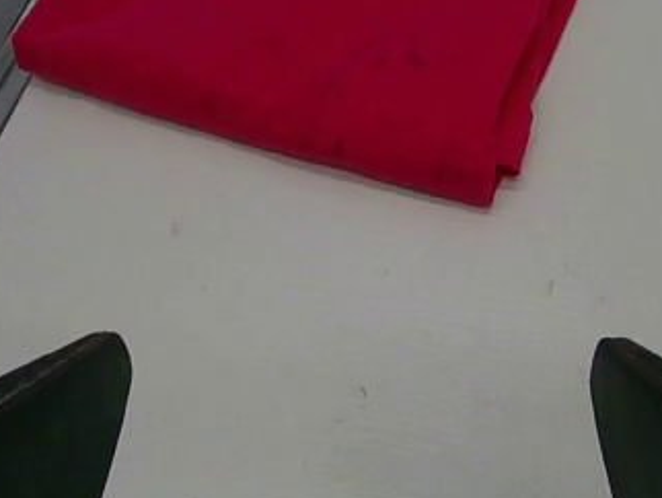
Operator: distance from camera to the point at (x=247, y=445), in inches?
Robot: Around 11.9 in
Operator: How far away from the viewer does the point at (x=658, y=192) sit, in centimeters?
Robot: Around 34.7 cm
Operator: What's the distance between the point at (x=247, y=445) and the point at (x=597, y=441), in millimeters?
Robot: Around 130 mm
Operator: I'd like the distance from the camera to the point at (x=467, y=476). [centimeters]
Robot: Around 28.8 cm
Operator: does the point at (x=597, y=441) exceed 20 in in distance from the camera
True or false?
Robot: False
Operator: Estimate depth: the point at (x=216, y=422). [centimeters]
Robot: Around 30.7 cm
